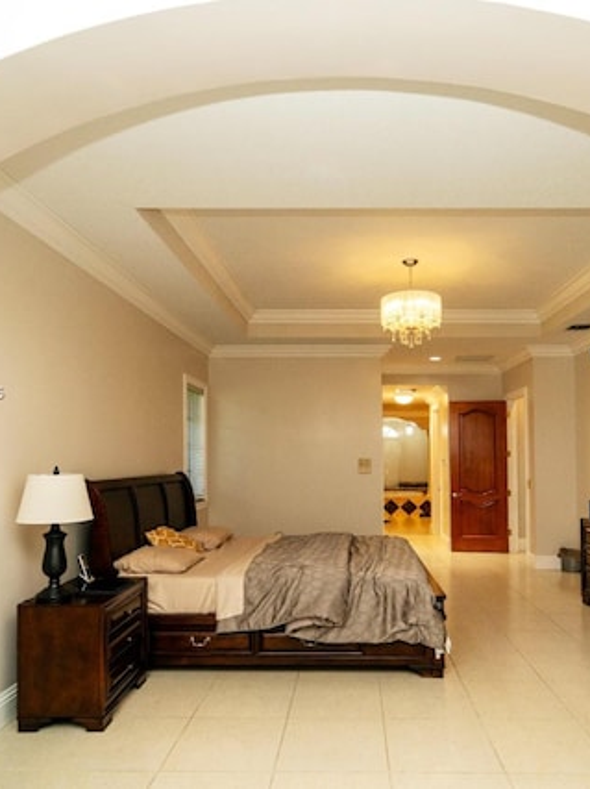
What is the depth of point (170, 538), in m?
4.60
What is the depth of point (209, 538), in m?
5.07
